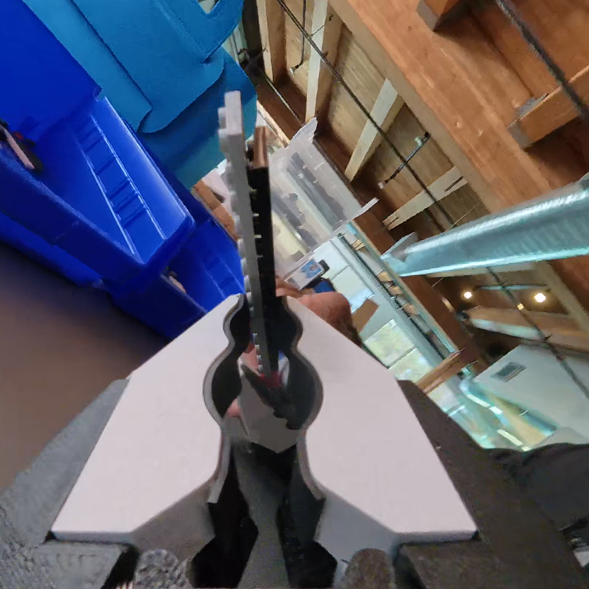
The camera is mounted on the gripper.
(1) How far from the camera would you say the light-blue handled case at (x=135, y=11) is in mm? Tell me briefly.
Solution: It's 550 mm away.
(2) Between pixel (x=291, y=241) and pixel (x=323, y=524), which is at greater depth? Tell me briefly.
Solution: Pixel (x=291, y=241) is the more distant one.
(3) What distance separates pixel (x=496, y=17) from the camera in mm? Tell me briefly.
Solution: The camera is 3583 mm from pixel (x=496, y=17).
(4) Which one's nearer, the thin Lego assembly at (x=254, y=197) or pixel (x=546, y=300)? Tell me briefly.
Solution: Going with the thin Lego assembly at (x=254, y=197).
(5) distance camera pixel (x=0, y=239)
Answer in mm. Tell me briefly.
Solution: It's about 271 mm away.
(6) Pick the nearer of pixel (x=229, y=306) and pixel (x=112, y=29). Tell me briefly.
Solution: Pixel (x=229, y=306) is closest.
